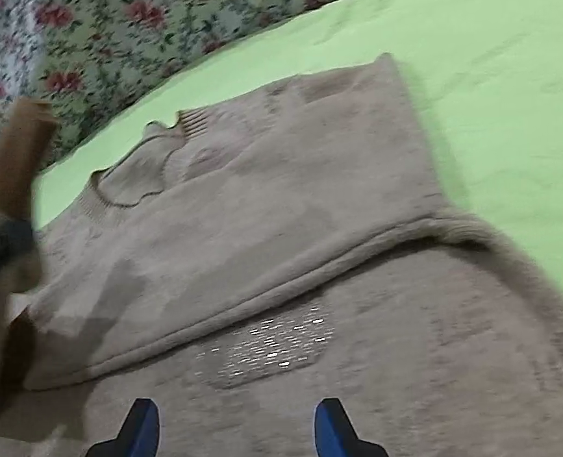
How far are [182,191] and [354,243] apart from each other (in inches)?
6.37

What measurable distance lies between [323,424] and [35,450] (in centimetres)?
25.6

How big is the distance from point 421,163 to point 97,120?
1.542 feet

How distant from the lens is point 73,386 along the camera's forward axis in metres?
0.253

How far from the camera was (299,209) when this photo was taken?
26.3 centimetres

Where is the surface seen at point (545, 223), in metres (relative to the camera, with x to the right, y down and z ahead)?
(0.130, -0.009, 0.168)

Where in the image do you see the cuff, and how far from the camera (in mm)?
(21, 157), 200 mm

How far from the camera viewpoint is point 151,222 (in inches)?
12.40

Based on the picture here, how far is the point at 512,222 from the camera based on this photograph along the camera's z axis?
181 mm

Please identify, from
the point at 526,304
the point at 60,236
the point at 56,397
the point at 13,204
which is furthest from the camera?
the point at 60,236

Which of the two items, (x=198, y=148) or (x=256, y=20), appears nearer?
(x=198, y=148)

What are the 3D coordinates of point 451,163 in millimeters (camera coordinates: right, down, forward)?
(102, -42, 225)

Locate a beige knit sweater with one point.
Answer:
[304,280]

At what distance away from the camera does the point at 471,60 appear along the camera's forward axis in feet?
0.875

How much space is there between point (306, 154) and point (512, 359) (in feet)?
0.661

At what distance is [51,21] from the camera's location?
0.391m

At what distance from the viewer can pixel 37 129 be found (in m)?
0.206

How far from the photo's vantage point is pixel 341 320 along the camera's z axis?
7.61 inches

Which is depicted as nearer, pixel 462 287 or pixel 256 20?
pixel 462 287
